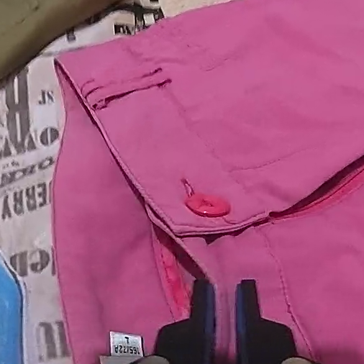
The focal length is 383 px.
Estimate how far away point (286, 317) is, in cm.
12.5
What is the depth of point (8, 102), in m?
0.21
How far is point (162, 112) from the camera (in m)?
0.19
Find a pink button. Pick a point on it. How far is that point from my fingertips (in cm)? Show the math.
Where the fingertips would meet: pixel (225, 296), depth ≈ 13.1 cm
Pink button: pixel (204, 207), depth ≈ 14.7 cm
Ahead = object depth - fingertip depth = 14.7 - 13.1 = 1.6 cm
Right of the fingertips ≈ -0.8 cm
Down from the fingertips ≈ -3.1 cm
Total distance = √(ahead² + right² + down²) = √(1.6² + (-0.8)² + (-3.1)²) = 3.6 cm
